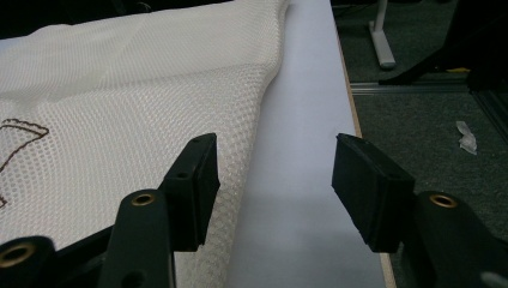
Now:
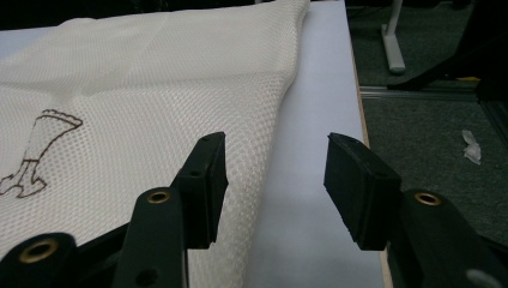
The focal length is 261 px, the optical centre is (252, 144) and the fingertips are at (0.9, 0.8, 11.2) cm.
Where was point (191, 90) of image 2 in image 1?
[162, 88]
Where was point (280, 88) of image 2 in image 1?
[261, 80]
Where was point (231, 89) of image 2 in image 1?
[206, 84]
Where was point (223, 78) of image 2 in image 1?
[199, 74]
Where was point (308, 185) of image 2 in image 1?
[298, 184]
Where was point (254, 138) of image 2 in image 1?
[230, 135]
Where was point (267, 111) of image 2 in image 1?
[246, 104]
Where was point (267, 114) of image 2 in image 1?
[246, 108]
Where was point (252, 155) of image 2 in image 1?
[227, 154]
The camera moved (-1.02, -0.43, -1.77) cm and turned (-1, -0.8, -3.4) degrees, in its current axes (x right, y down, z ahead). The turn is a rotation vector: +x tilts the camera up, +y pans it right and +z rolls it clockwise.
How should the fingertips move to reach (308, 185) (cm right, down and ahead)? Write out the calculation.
In image 1: (298, 184)
Lens distortion: small
Without the rotation = (298, 184) rotated by (1, 0.8, 3.4) degrees = (299, 182)
Disparity in x = 299 - 308 = -9 px, too small to triangulate
Estimated depth ~ 16.6 cm
Right of the camera = (x - centre x) * depth / focal length = (308 - 252) * 16.6 / 261 = 3.6 cm
Down from the camera = (y - centre y) * depth / focal length = (185 - 144) * 16.6 / 261 = 2.6 cm
From the fingertips = (right, down, depth) - fingertips = (3.6, 2.6, 16.6) - (0.9, 0.8, 11.2) = (2.7, 1.8, 5.4) cm
Between the fingers? no
